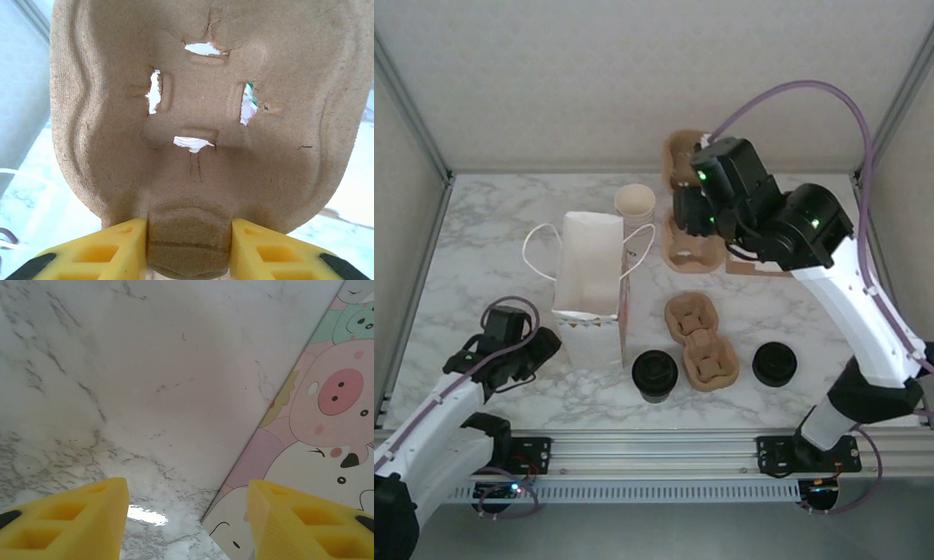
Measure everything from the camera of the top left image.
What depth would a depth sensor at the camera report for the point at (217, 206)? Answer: Somewhere near 8.3 centimetres.
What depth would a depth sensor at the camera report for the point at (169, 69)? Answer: Somewhere near 9.7 centimetres.
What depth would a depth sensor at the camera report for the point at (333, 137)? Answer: Somewhere near 8.0 centimetres.
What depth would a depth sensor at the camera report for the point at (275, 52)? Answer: Somewhere near 8.3 centimetres.
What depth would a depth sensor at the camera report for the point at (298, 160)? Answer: Somewhere near 8.7 centimetres.
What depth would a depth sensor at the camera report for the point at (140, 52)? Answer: Somewhere near 8.9 centimetres.
